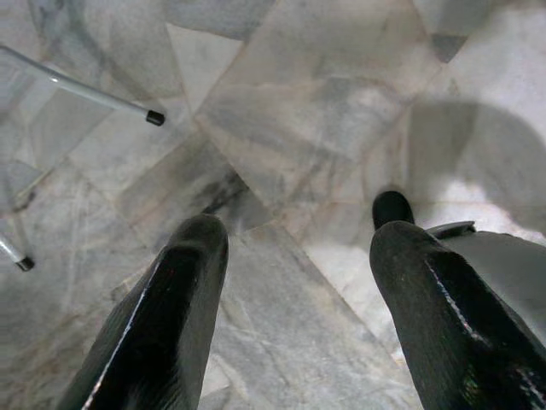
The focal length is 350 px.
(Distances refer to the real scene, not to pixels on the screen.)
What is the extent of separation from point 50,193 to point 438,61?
0.878 m

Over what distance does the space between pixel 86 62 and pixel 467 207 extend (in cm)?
83.7

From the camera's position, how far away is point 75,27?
0.764 meters

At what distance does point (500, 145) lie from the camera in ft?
1.975

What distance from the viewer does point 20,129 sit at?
2.721ft

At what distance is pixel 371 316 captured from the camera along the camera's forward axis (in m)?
0.663

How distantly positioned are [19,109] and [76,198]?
0.260 m

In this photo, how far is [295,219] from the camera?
0.686 meters

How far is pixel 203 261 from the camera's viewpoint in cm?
7.1

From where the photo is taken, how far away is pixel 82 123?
0.783 m

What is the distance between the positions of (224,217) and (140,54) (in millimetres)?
387

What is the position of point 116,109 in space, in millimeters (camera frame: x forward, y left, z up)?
(755, 352, 205)

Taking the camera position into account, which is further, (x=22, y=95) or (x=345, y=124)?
(x=22, y=95)

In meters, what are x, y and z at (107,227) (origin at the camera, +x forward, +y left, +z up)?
(0.789, 0.387, -0.053)

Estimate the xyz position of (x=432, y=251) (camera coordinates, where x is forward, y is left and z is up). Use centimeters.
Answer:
(7.6, -3.4, -1.0)

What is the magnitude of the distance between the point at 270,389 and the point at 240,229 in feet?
1.119

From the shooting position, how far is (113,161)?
770mm

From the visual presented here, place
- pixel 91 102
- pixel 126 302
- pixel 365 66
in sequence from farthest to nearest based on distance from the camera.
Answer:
pixel 91 102, pixel 365 66, pixel 126 302

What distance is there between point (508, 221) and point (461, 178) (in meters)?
0.110

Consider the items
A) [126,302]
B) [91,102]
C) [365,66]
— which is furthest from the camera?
[91,102]

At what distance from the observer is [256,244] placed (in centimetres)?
70.7

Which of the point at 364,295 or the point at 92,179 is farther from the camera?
the point at 92,179

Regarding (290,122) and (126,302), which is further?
(290,122)
